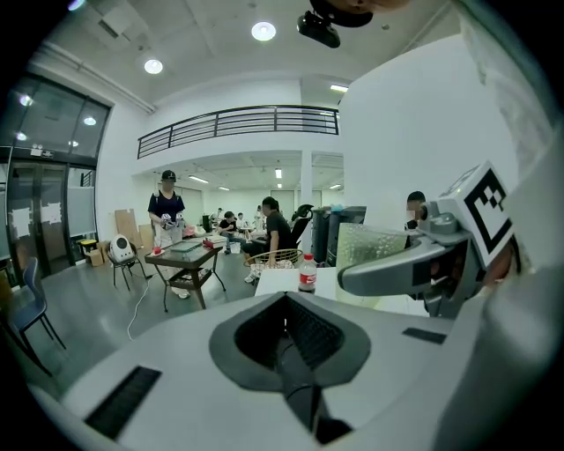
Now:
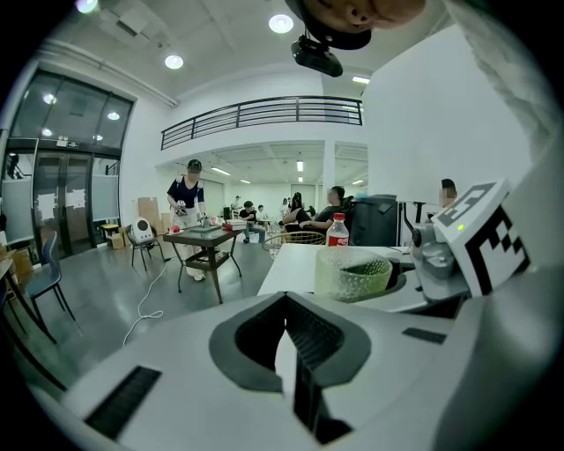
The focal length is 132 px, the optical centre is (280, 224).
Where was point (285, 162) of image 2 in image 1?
[263, 170]
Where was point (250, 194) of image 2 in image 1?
[229, 200]
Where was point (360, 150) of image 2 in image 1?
[336, 158]
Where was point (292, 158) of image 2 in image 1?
[270, 166]
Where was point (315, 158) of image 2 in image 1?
[294, 166]
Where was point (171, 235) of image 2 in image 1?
[153, 257]
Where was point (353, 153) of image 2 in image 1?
[330, 161]
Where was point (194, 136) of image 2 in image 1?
[171, 144]
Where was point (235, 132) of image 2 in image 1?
[214, 141]
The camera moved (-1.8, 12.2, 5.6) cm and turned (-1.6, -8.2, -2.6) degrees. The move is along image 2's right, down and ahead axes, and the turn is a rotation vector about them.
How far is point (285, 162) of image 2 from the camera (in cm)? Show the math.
Match in image 1: (263, 170)
Lens distortion: small
Without the rotation = (263, 170) rotated by (1.6, 8.2, 2.6) degrees = (284, 166)
Shift in y = 166 - 162 = 4 px, too small to triangulate
Depth: about 435.3 cm
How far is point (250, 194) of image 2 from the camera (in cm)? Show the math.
Match in image 1: (229, 200)
Lens distortion: small
Without the rotation = (229, 200) rotated by (1.6, 8.2, 2.6) degrees = (251, 195)
Shift in x = 251 - 250 = 1 px, too small to triangulate
Depth: about 666.3 cm
